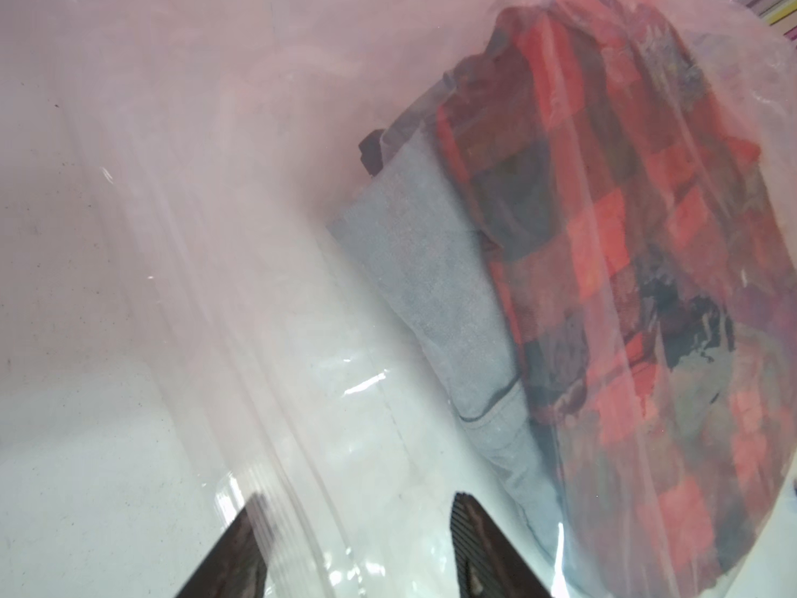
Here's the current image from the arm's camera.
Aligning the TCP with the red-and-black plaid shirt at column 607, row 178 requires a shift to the right.
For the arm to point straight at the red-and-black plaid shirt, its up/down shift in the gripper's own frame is 2.5 inches up.
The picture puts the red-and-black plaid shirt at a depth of 6.9 inches.
